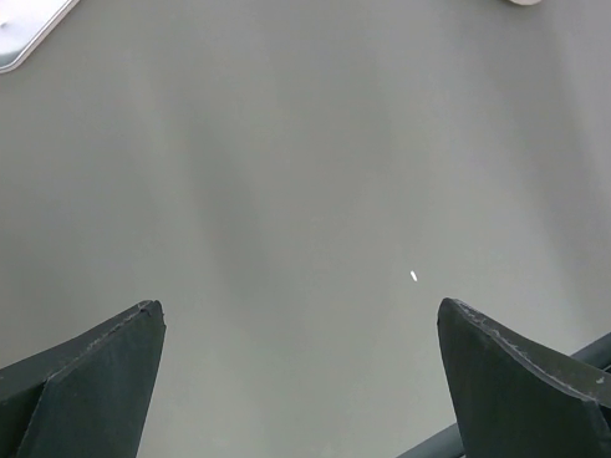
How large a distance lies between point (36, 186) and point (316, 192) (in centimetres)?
17.4

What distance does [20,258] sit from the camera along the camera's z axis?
27.3 cm

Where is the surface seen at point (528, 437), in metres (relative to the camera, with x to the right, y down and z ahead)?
(0.041, 0.039, 0.088)

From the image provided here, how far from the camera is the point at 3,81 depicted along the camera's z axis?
0.276 m

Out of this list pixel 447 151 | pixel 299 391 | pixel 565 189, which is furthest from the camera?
pixel 565 189

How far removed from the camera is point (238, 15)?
1.070 feet

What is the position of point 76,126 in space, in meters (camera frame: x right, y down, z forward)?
(-0.137, -0.061, 0.288)

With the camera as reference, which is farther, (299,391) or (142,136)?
(299,391)

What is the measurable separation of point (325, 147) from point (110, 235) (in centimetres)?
15.4

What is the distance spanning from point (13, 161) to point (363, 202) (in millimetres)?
223

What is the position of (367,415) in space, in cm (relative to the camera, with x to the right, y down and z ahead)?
(4.4, 13.3, 34.2)

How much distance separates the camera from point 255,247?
1.053 feet

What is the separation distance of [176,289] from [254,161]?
9.8 cm

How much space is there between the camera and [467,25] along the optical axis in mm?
389

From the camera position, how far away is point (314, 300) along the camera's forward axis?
13.10 inches

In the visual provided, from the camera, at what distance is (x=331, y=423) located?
33.2 centimetres

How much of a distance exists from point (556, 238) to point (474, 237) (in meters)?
0.084

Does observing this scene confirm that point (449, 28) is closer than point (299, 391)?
No

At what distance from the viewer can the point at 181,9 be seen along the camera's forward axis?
0.314 meters

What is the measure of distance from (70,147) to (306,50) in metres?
0.169

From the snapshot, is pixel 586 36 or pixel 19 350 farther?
pixel 586 36

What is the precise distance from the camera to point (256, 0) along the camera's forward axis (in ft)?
1.087

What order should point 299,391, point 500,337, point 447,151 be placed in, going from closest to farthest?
point 500,337, point 299,391, point 447,151
